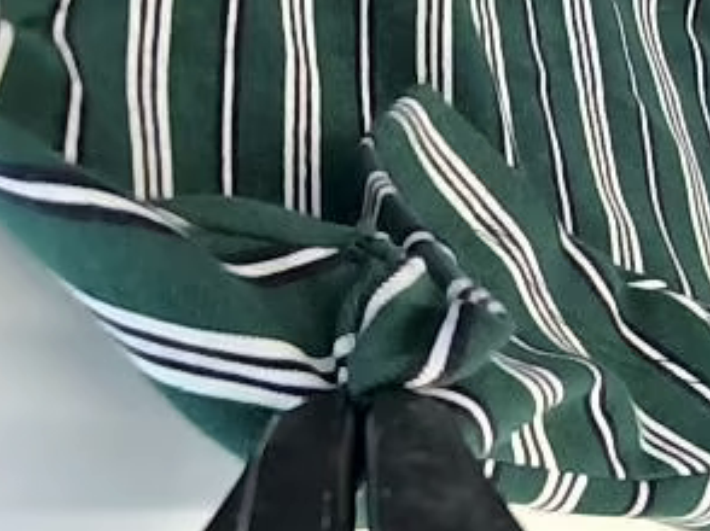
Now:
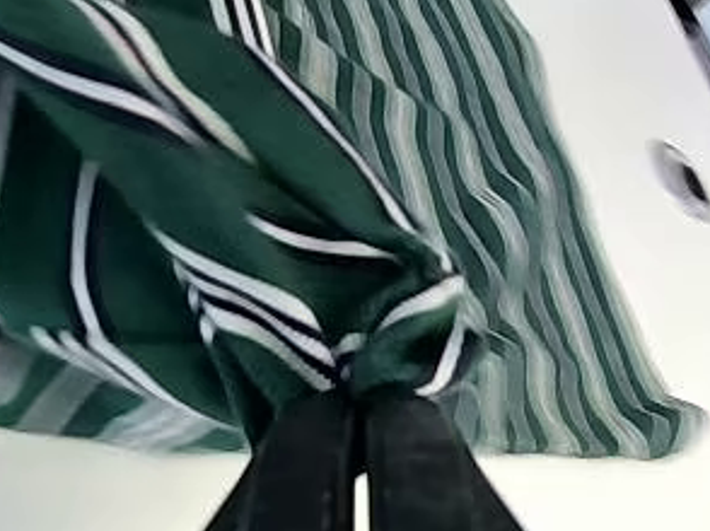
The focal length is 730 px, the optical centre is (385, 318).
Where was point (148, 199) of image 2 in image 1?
moved
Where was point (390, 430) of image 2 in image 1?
on the gripper
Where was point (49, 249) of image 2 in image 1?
moved
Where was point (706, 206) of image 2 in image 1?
out of view
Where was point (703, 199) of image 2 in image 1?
out of view
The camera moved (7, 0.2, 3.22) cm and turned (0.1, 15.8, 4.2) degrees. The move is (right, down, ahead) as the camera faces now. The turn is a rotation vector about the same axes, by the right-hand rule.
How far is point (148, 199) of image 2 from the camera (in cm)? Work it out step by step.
Match in image 1: it moved, so can't triangulate
Estimated depth ~ 10.2 cm
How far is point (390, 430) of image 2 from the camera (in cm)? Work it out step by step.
Match in image 1: it moves with the camera, so can't triangulate
Estimated depth ~ 7.9 cm
